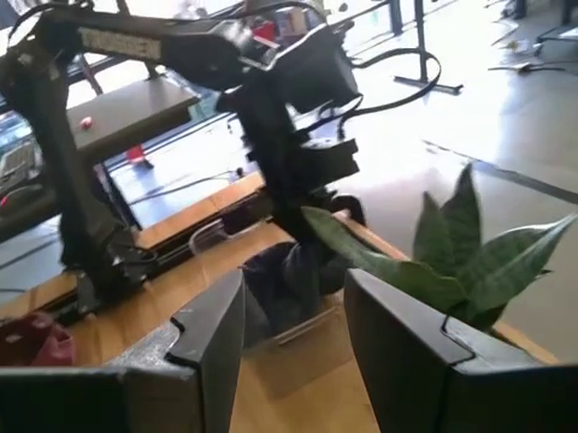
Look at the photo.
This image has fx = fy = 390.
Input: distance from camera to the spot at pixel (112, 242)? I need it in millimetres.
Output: 684mm
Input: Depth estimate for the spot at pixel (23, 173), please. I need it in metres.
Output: 1.095m
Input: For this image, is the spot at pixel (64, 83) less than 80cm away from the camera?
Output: Yes
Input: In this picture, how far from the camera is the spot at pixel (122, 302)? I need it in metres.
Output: 0.663m
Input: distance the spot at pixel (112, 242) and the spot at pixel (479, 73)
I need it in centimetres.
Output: 320.2cm
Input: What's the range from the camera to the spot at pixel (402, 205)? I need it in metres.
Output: 2.084m
